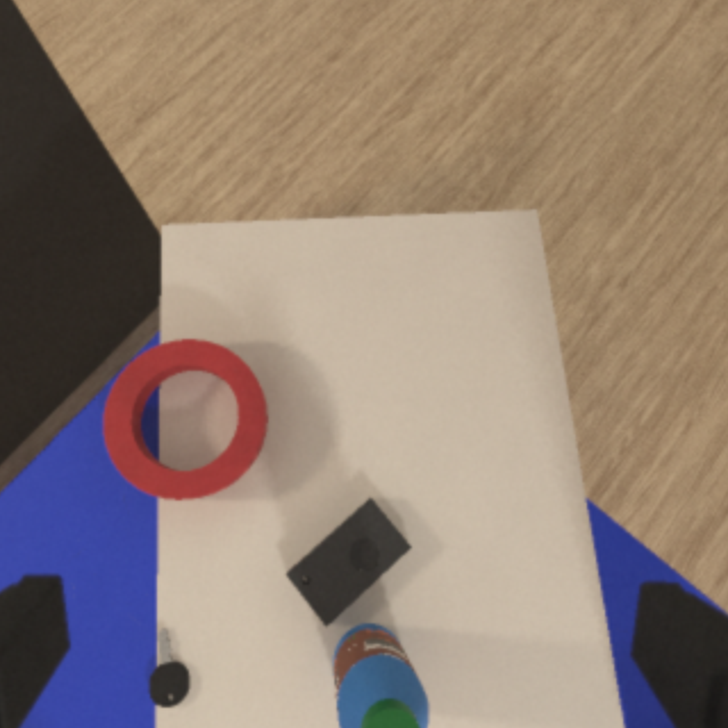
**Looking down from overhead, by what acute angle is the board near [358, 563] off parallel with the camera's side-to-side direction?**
41°.

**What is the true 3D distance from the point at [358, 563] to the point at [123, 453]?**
183 mm.

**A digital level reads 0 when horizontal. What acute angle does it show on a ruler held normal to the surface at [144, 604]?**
89°.

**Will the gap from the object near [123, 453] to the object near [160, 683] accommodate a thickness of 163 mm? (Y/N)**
N.

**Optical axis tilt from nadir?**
12°.

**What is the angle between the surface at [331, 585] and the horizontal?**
0°.

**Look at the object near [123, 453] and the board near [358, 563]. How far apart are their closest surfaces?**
73 mm.

